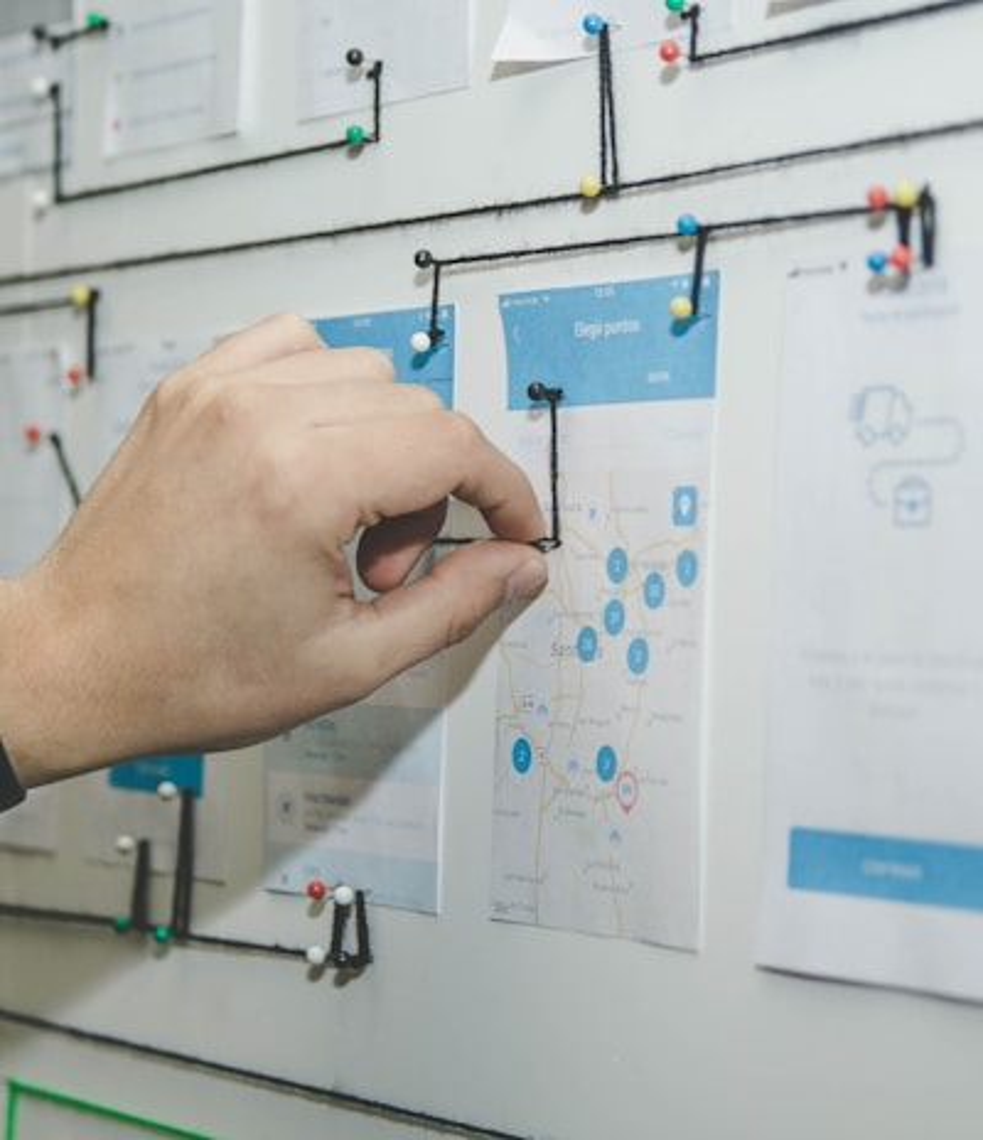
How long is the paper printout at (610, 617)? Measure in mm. 190
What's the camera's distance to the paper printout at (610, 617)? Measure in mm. 680
